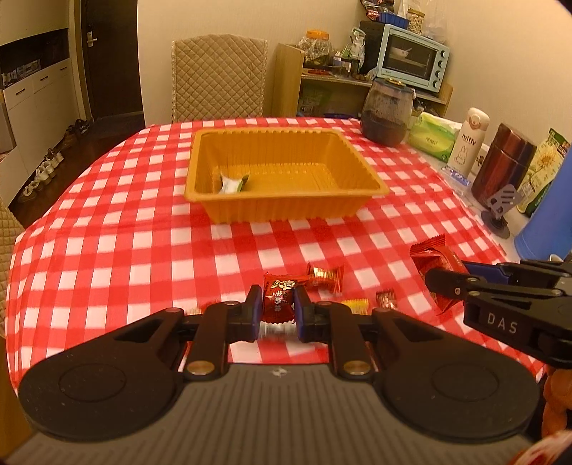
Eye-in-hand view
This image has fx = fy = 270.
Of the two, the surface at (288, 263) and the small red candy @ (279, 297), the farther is the surface at (288, 263).
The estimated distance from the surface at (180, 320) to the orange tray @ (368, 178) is 14.2 in.
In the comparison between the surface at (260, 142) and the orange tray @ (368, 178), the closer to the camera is the orange tray @ (368, 178).
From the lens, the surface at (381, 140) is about 24.2 in away.
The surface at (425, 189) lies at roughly 19.1 in from the camera.
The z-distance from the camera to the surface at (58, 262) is 10.8 in.
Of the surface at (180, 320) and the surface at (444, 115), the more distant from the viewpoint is the surface at (444, 115).
